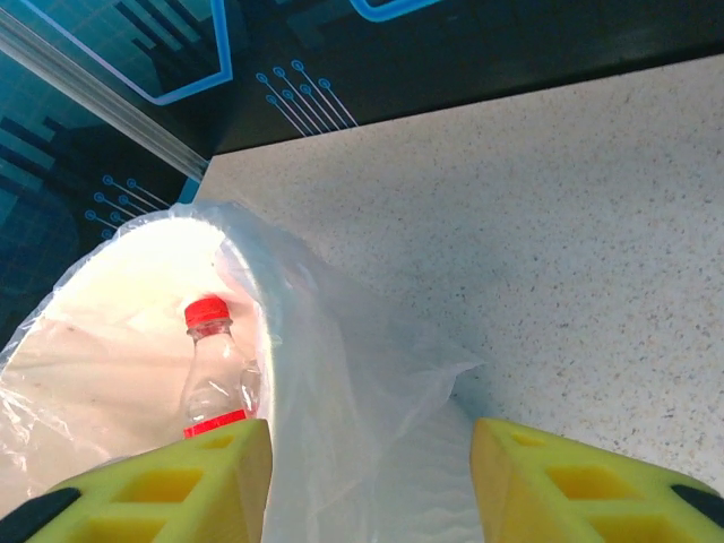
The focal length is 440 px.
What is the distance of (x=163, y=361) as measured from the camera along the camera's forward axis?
340 mm

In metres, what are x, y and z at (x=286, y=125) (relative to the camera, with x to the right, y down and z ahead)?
(-0.127, -0.250, 0.731)

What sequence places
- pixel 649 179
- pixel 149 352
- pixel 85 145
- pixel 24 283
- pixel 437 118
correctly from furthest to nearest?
pixel 85 145 → pixel 24 283 → pixel 437 118 → pixel 649 179 → pixel 149 352

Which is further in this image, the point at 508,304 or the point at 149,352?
the point at 508,304

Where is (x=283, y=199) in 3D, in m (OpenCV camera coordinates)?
(-0.128, -0.121, 0.705)

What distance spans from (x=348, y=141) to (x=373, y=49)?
0.517 feet

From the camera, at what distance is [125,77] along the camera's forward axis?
73.7 cm

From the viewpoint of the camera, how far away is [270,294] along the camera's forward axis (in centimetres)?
16.8

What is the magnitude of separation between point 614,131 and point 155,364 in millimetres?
477

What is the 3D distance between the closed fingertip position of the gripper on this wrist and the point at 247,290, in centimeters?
10.5

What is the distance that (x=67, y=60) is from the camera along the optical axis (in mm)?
725

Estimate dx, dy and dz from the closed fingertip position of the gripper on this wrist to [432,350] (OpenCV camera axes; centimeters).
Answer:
(6.8, 4.0, 35.1)

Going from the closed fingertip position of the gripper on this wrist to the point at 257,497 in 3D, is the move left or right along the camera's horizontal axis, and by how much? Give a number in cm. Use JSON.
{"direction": "left", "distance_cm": 2.1}

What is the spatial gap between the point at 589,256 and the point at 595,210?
48 mm

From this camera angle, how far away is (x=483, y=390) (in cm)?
41.1

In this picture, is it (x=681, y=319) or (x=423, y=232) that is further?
(x=423, y=232)

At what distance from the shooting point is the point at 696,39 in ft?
1.37

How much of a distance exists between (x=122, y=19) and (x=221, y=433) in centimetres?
72.6

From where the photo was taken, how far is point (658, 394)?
336 millimetres

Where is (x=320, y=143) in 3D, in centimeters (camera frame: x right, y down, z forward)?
(-6.9, -21.3, 71.0)

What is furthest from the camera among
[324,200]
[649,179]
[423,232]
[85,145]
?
[85,145]

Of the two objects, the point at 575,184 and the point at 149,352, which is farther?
the point at 575,184

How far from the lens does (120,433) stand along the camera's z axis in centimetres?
32.3

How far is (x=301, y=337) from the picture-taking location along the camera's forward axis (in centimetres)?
16.6

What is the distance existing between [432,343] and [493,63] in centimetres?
32.8

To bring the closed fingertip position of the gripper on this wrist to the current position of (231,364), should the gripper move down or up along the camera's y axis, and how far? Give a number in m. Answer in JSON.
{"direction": "down", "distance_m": 0.027}

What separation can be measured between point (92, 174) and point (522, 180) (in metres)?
0.73
